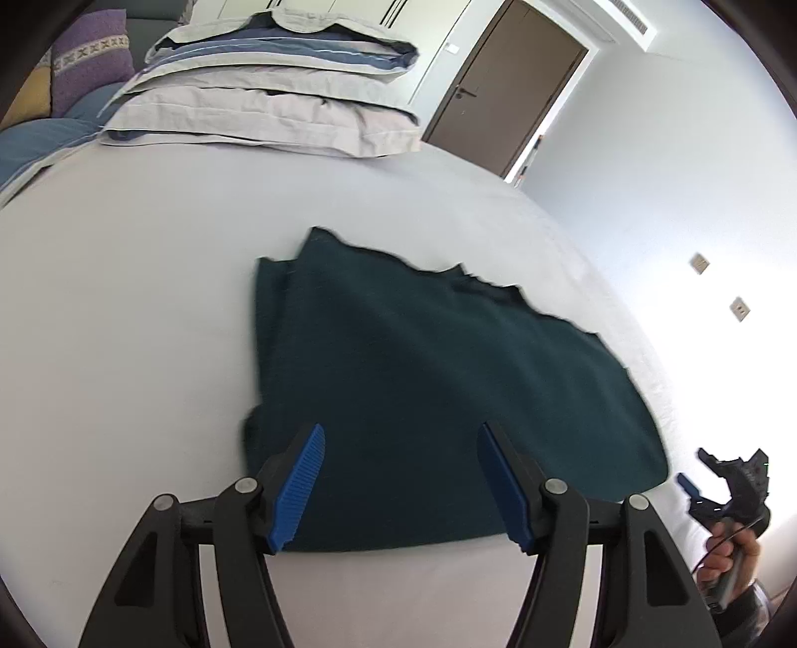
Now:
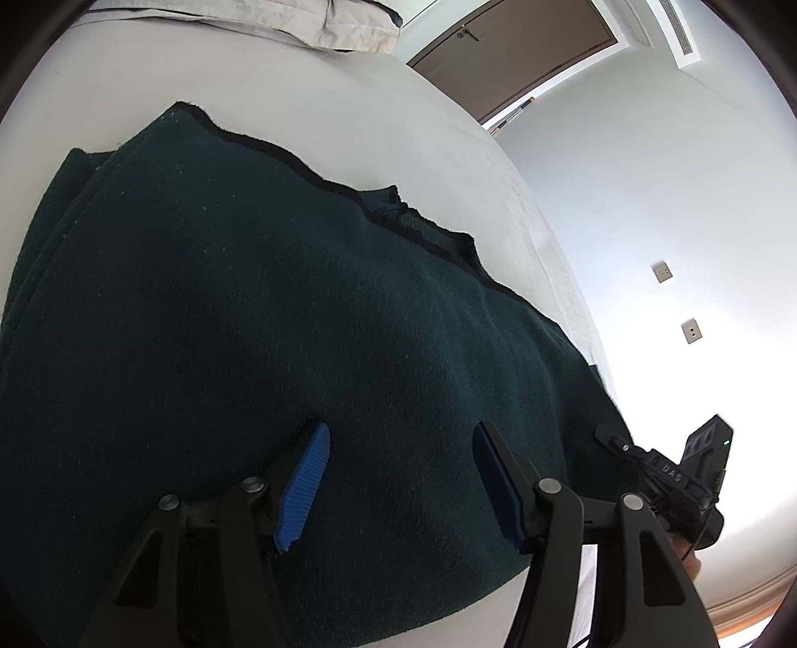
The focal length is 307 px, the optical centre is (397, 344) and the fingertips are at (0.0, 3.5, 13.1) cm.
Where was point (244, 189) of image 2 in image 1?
[383, 281]
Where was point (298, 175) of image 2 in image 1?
[404, 269]
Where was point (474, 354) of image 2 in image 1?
[539, 359]
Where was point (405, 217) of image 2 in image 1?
[472, 283]
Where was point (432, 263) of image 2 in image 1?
[497, 309]
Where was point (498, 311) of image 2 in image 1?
[548, 332]
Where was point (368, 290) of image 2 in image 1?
[467, 331]
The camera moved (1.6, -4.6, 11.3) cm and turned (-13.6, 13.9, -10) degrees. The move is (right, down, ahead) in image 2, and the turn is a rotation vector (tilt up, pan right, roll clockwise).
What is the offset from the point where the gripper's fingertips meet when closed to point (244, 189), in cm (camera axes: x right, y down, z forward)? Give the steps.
Match in image 1: (383, 281)
Lens distortion: too large to triangulate
Depth by eye ≈ 12.7 cm
Right of the camera ≈ -7.7 cm
Down from the camera ≈ -7.8 cm
From the fingertips = (right, down, depth) - fingertips = (-7.7, -7.8, 12.7) - (0.0, 3.5, 13.1) = (-7.7, -11.3, -0.4) cm
Between the fingers? no
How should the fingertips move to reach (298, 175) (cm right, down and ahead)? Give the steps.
Match in image 1: (404, 269)
Lens distortion: too large to triangulate
Depth by eye ≈ 15.8 cm
Right of the camera ≈ -6.0 cm
Down from the camera ≈ -10.2 cm
From the fingertips = (right, down, depth) - fingertips = (-6.0, -10.2, 15.8) - (0.0, 3.5, 13.1) = (-6.0, -13.7, 2.7) cm
Between the fingers? no
